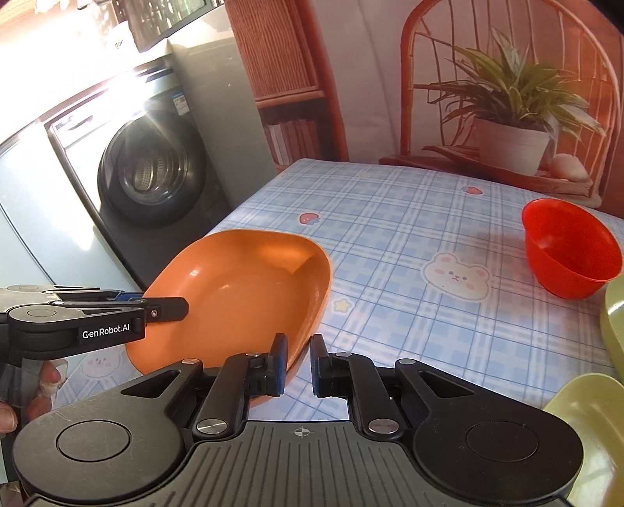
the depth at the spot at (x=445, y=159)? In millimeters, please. Approximately 456 mm
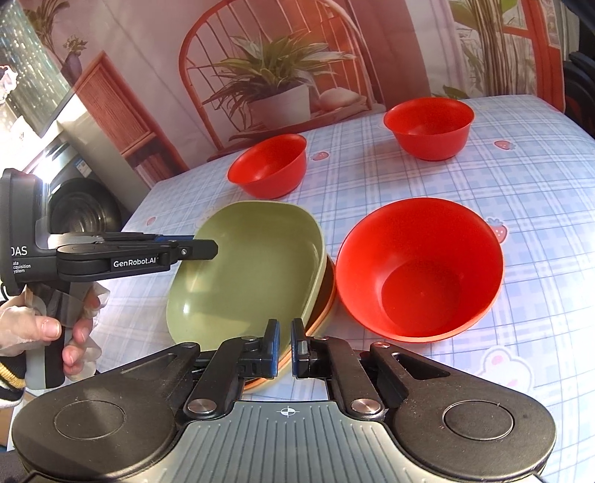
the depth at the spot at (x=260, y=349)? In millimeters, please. Approximately 97 mm
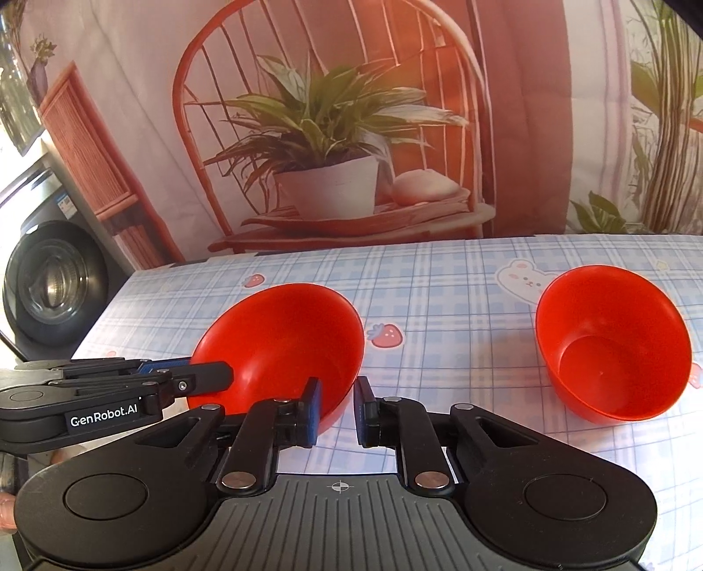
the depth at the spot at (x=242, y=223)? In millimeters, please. Approximately 503 mm
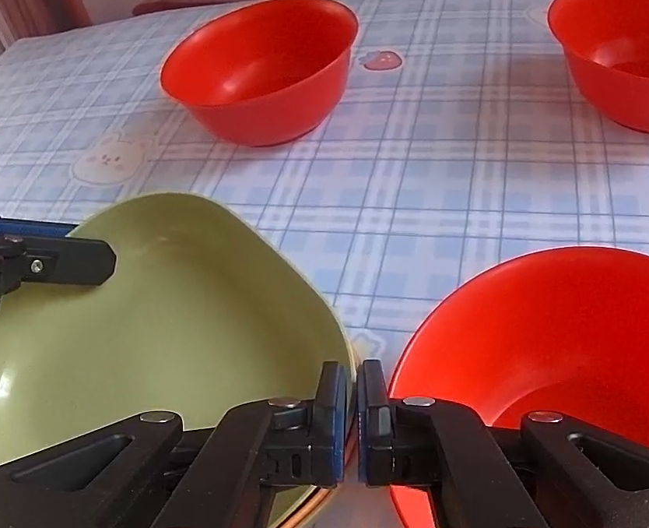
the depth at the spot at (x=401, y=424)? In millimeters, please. Approximately 102 mm
